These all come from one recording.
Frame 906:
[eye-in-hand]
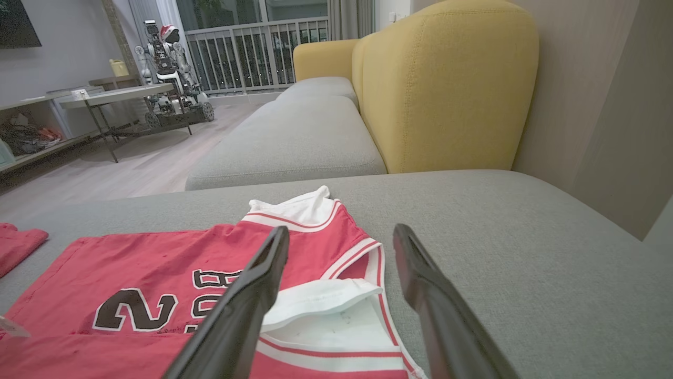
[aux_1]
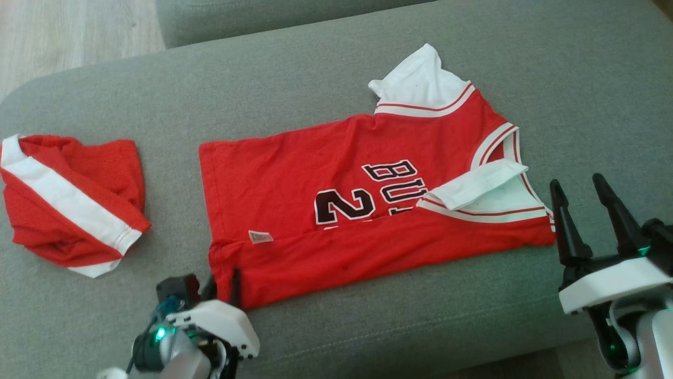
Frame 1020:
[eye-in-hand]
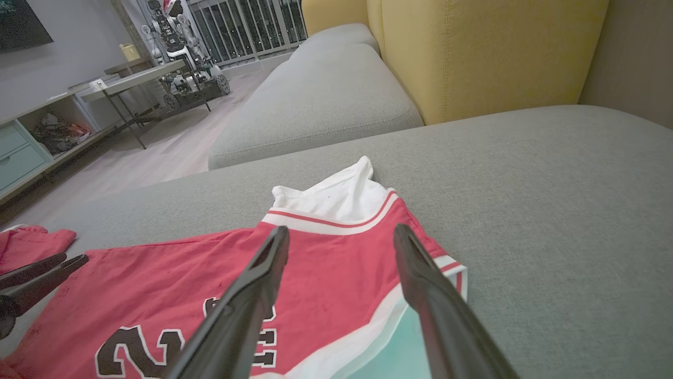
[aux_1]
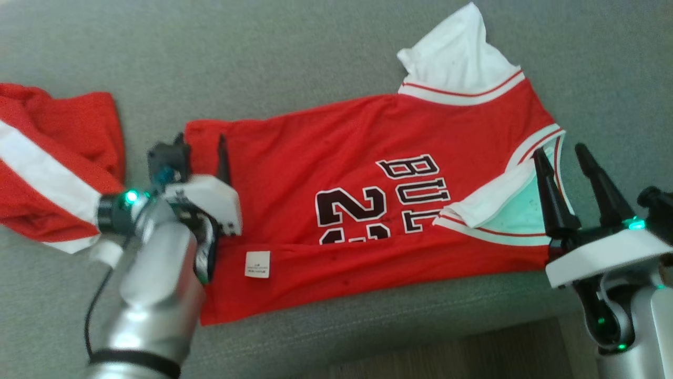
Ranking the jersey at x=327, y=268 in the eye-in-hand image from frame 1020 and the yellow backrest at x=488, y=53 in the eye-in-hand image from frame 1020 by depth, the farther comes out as the yellow backrest.
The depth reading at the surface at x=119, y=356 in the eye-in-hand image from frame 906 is 21.8cm.
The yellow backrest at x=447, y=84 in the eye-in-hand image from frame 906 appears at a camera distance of 55.3cm.
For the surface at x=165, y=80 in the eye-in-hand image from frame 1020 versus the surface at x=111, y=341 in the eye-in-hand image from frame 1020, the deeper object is the surface at x=165, y=80 in the eye-in-hand image from frame 1020.
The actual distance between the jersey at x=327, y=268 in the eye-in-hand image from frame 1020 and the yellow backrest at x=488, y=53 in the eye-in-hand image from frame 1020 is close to 49.5cm.
